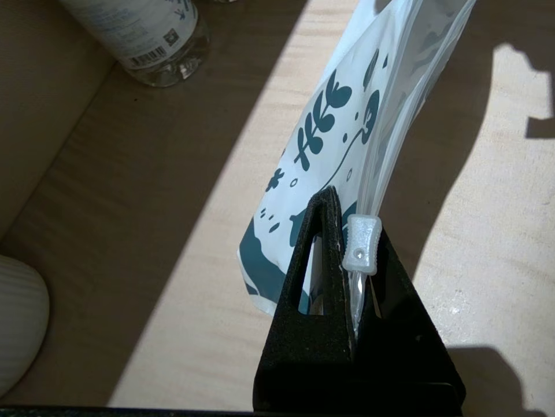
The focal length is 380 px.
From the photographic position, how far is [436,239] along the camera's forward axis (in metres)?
0.180

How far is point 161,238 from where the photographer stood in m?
0.237

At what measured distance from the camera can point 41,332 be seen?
0.761 feet

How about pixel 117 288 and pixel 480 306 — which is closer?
pixel 480 306

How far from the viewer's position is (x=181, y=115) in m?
0.274

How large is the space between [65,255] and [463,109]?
0.866ft

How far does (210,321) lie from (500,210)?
0.160 meters

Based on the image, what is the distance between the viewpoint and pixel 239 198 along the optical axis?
0.752ft

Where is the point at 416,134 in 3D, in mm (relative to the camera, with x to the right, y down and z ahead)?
(78, -41, 205)

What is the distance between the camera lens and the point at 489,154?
18.7cm

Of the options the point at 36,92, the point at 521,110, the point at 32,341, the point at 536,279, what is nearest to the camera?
the point at 536,279

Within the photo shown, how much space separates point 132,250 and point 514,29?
0.870ft

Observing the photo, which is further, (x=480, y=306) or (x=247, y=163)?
(x=247, y=163)

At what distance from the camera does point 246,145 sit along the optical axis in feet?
0.796

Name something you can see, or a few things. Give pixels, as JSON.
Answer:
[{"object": "white slider", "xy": [362, 252]}]

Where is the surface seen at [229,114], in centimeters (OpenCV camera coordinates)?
(-3.2, -6.3, 25.8)

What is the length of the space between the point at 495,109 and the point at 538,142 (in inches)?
1.13

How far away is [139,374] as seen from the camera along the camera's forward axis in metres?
0.206
